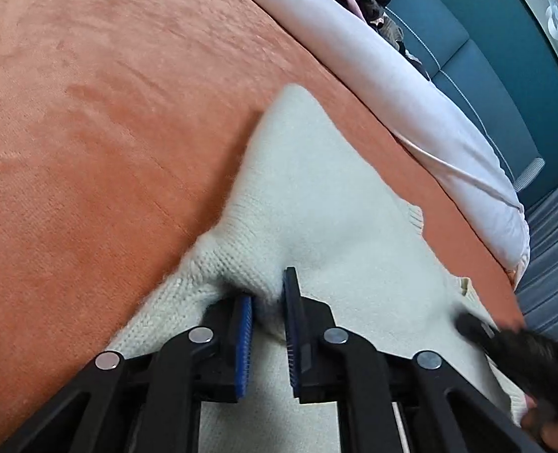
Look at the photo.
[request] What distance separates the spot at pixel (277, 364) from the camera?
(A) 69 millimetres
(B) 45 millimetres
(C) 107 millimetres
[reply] C
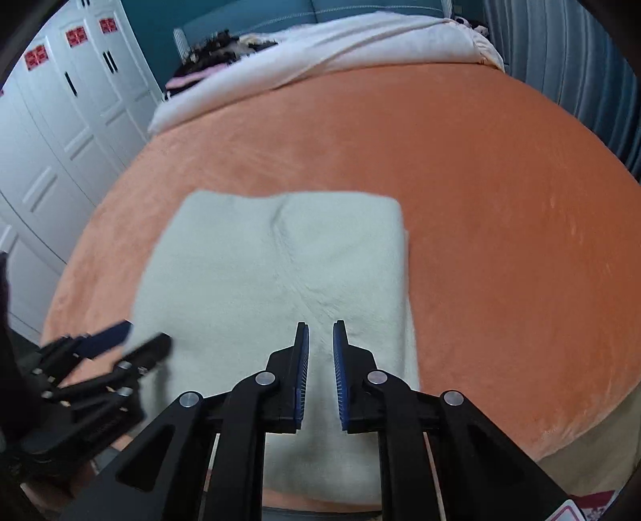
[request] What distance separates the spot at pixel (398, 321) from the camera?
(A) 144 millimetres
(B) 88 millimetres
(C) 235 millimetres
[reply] A
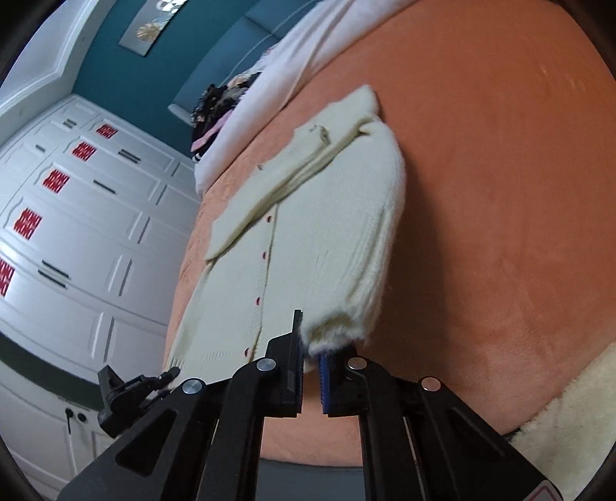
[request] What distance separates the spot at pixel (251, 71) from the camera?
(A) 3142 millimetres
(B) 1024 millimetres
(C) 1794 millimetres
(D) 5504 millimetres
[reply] B
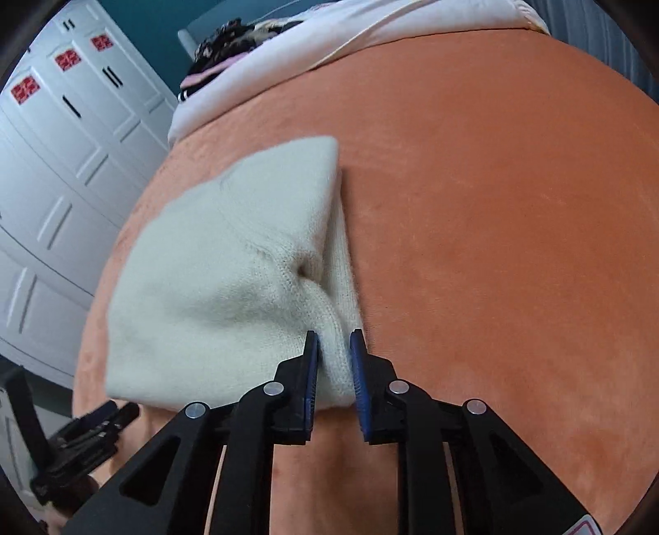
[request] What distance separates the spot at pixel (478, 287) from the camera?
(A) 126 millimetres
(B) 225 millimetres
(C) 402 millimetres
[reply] A
